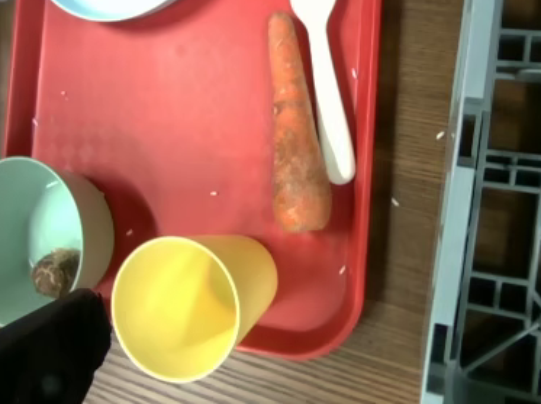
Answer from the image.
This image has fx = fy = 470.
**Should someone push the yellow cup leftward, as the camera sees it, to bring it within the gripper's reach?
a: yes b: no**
b

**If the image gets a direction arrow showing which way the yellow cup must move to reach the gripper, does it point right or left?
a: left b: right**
b

